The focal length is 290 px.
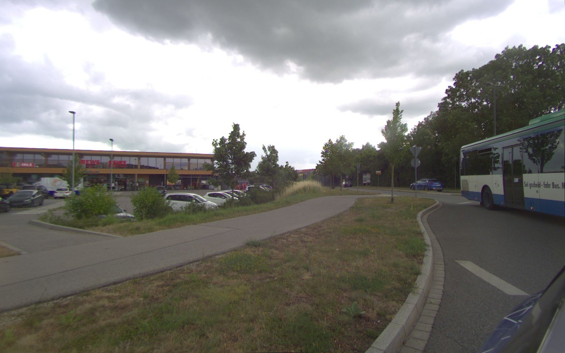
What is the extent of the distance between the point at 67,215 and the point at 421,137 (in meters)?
54.4

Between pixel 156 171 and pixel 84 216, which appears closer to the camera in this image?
pixel 84 216

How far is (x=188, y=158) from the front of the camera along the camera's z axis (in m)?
69.9

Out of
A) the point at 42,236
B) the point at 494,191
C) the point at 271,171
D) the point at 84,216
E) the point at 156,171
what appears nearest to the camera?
the point at 42,236

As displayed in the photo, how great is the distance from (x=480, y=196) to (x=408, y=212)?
5.56m

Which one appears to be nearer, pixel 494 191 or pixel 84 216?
pixel 84 216

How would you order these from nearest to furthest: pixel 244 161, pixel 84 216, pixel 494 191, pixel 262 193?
pixel 84 216, pixel 494 191, pixel 244 161, pixel 262 193

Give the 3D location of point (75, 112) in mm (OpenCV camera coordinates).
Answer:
(-18326, -5237, 26313)

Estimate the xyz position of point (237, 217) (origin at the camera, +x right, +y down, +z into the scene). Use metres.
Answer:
(-1.44, 1.48, 10.23)

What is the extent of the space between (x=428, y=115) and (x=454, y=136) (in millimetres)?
25355

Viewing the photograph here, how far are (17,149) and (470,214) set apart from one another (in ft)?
239

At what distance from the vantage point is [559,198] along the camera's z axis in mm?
8120

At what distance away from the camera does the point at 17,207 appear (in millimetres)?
25389

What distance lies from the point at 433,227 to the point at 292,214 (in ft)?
15.1

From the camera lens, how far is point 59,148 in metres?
58.3

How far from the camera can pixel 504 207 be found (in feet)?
39.6

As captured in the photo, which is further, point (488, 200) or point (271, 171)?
point (271, 171)

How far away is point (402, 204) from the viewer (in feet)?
46.6

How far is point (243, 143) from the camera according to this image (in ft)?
61.4

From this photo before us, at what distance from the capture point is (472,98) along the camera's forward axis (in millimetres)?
36829

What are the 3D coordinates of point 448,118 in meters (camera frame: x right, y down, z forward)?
(21.82, -6.75, 37.55)

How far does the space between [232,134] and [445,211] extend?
43.1ft

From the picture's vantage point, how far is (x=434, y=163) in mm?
45678
